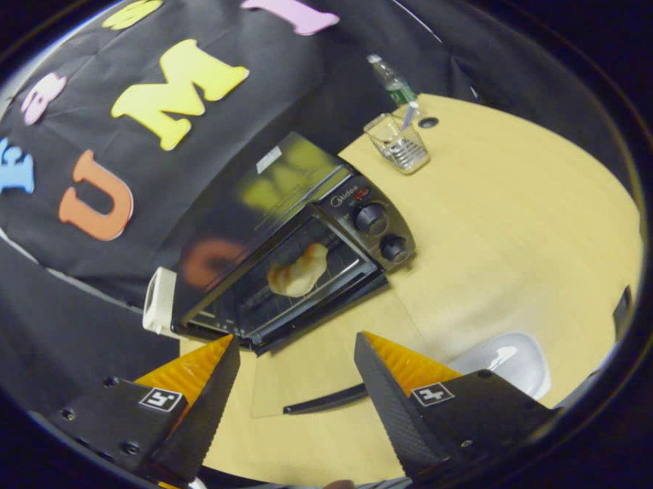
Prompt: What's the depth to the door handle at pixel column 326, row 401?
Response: 0.225 m

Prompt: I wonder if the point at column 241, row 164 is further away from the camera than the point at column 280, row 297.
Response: yep

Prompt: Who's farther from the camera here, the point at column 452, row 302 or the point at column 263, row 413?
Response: the point at column 263, row 413

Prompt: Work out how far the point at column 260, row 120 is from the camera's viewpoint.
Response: 0.571 m

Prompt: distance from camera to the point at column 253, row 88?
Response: 0.502 m

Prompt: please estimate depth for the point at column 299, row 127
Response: 0.619 m

